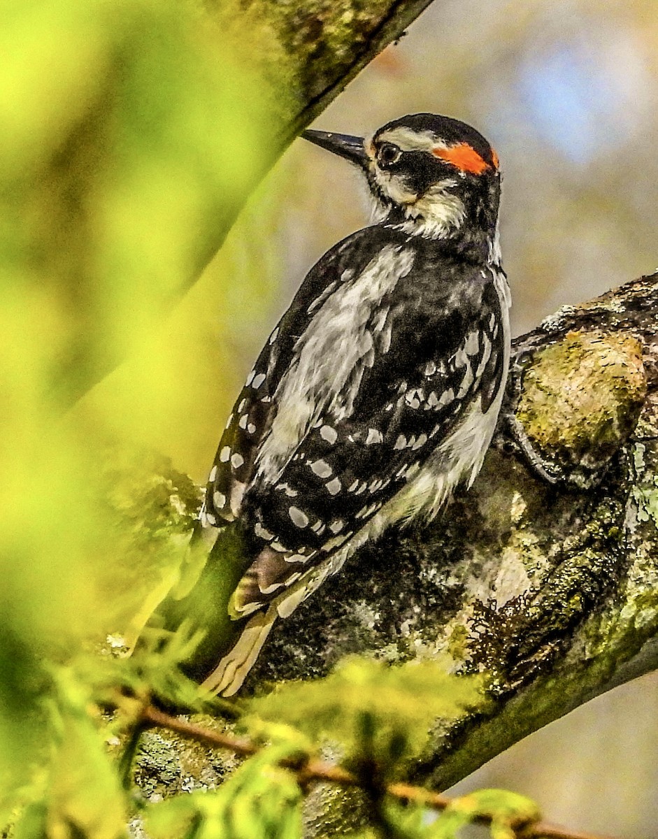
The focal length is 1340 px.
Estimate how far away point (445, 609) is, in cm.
41.5
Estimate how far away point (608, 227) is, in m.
0.541
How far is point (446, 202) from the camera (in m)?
0.449
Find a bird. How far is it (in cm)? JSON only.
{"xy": [356, 394], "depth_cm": 41.8}
